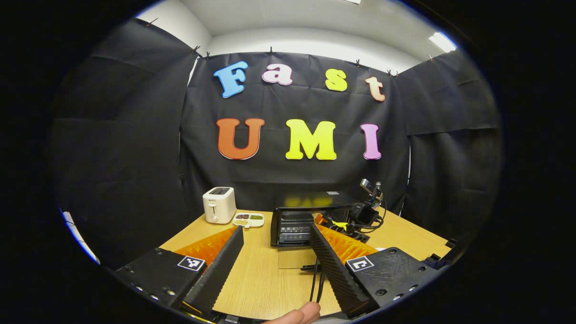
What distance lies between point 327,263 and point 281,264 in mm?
404

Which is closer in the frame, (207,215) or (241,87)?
(207,215)

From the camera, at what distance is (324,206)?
477 mm

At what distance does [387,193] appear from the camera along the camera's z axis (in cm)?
101.7

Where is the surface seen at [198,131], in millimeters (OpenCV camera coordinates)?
(-587, -233, 862)

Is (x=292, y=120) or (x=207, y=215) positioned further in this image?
(x=292, y=120)

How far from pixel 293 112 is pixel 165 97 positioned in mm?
868

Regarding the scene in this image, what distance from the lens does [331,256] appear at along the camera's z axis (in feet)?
0.282

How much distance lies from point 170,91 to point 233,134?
57.0 centimetres

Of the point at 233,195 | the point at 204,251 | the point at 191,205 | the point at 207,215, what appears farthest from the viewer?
the point at 191,205

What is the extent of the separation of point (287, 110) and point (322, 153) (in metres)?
0.399

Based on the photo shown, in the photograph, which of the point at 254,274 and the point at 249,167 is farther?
the point at 249,167

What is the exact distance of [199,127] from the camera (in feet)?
2.832

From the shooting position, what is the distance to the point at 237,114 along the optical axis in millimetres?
930

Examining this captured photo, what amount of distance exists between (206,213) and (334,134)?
0.934 metres

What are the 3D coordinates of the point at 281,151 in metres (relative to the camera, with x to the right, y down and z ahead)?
(-0.043, -0.074, 0.960)

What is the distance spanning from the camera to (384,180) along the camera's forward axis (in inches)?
39.96

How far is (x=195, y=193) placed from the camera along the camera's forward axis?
2.929ft

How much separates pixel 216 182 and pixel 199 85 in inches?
32.24

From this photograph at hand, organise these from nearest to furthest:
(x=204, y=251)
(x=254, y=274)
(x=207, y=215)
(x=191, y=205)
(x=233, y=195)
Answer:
(x=204, y=251), (x=254, y=274), (x=207, y=215), (x=233, y=195), (x=191, y=205)

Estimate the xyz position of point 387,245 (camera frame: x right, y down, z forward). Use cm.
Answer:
(39.8, 37.1, 41.0)

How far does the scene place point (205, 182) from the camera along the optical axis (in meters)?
0.912

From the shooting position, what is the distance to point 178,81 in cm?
68.7
